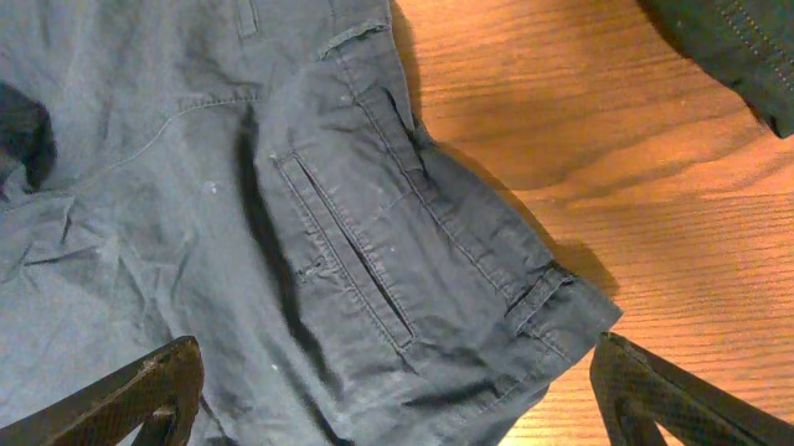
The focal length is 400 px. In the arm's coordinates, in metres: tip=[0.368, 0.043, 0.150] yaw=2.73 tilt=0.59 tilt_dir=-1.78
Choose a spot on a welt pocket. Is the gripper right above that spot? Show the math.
Welt pocket: pixel (341, 248)
Where the gripper would land: (416, 332)
Gap right in the picture ≈ -0.031 m
Gap up in the picture ≈ 0.034 m
Picture right, in the arm's axes = (cos(yaw), sin(yaw)) = (cos(2.73), sin(2.73)) = (-0.916, 0.400)
Picture up, in the arm's axes = (-sin(yaw), cos(yaw)) = (-0.400, -0.916)
Move = gap right × picture right + gap up × picture up = -0.031 × (-0.916, 0.400) + 0.034 × (-0.400, -0.916) = (0.015, -0.044) m
Goal = tip + move = (0.368, 0.043) + (0.015, -0.044) = (0.383, -0.001) m
Distance to move = √(0.015² + (-0.044)²) = 0.046 m
Lined up (within 0.02 m)? 0.046 ≥ 0.02, so no
